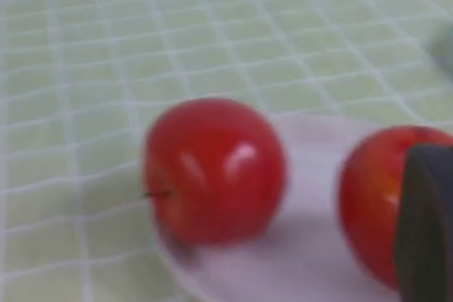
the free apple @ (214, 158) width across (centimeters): 7.5
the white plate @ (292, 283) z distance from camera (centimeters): 41.1
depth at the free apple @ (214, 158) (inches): 15.8
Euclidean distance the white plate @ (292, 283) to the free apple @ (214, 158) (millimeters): 78
